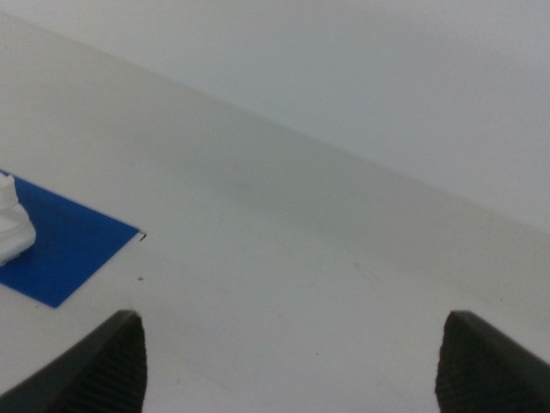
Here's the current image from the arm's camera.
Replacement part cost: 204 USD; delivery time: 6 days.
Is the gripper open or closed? The gripper is open.
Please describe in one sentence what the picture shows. The picture shows a pale, mostly empty surface with a flat blue piece at the left, a white object partly in view on top of it, and two dark gripper fingers at the bottom.
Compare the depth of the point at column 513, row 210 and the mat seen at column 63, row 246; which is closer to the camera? The mat seen at column 63, row 246 is closer to the camera.
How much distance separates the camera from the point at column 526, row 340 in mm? Maybe 426 millimeters.
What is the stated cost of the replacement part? The replacement part costs 204 USD.
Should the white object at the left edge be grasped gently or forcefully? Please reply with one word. Gently
